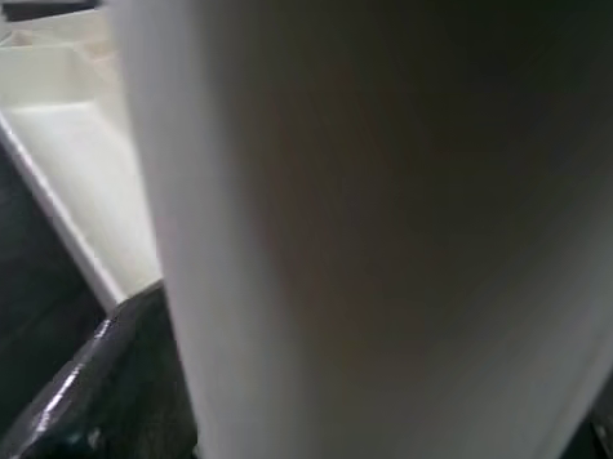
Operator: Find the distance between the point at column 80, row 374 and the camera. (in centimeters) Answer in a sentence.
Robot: The depth of the point at column 80, row 374 is 6.3 centimeters.
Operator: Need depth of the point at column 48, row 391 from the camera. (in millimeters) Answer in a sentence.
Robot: In this image, the depth of the point at column 48, row 391 is roughly 65 millimeters.
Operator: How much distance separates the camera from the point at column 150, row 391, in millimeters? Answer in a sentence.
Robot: From the viewpoint of this photo, the point at column 150, row 391 is 67 millimeters away.
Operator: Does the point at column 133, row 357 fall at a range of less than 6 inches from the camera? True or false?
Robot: true
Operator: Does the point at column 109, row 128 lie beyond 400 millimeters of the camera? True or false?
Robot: false
